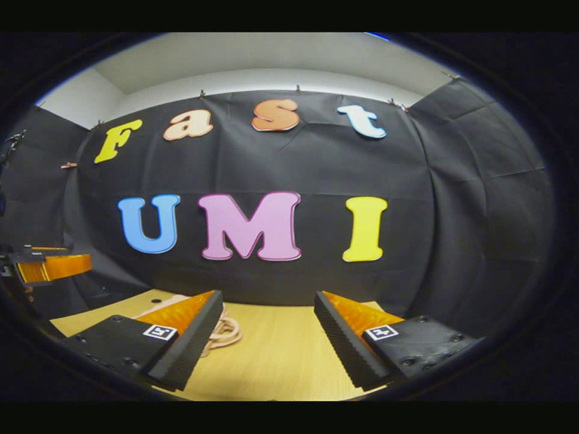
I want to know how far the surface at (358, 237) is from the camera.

Roughly 640 mm.

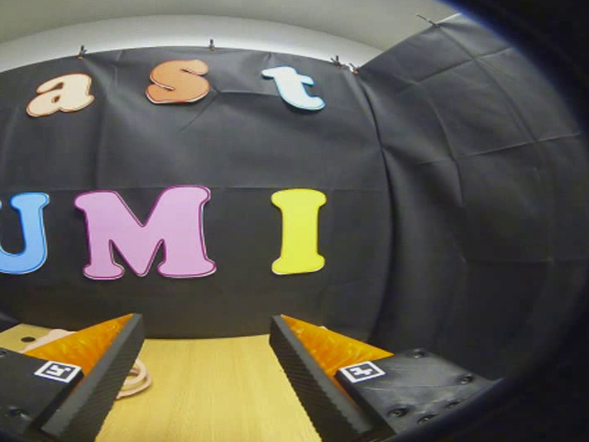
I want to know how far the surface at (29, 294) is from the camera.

Roughly 377 mm.

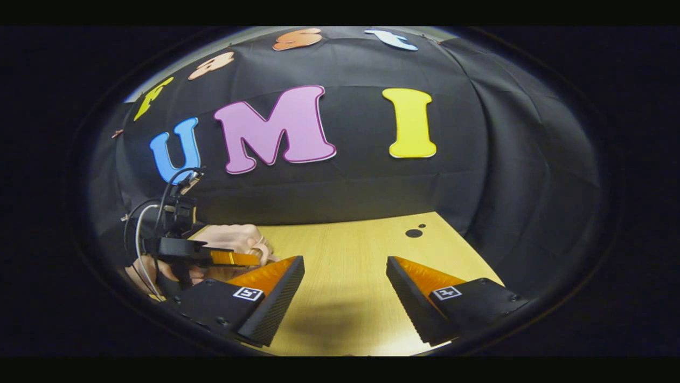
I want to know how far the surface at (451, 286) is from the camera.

Roughly 62 mm.

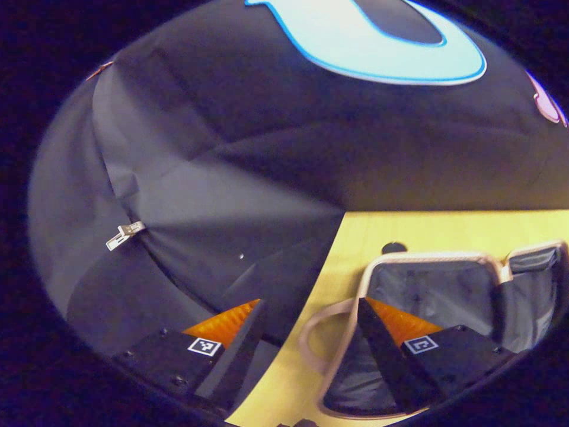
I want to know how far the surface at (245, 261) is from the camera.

Roughly 485 mm.

